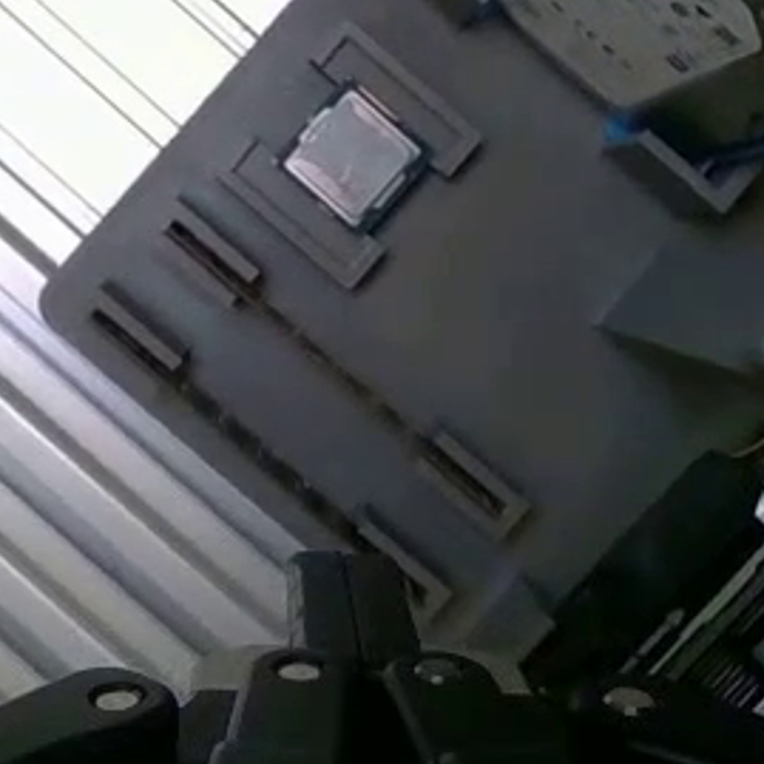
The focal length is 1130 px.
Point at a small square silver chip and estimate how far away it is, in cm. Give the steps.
Location: (353, 157)
Opposite edges: (313, 118), (393, 198)
Span in pixels = sqrt((393 - 313)**2 + (198 - 118)**2) = 113 px
Physical span ~ 3.5 cm
Distance from the camera = focal length * physical span / span in pixels = 1130 * 3.5 / 113 = 35.0 cm
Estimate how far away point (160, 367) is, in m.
0.342
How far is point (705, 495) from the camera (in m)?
0.316
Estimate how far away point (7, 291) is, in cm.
37.0
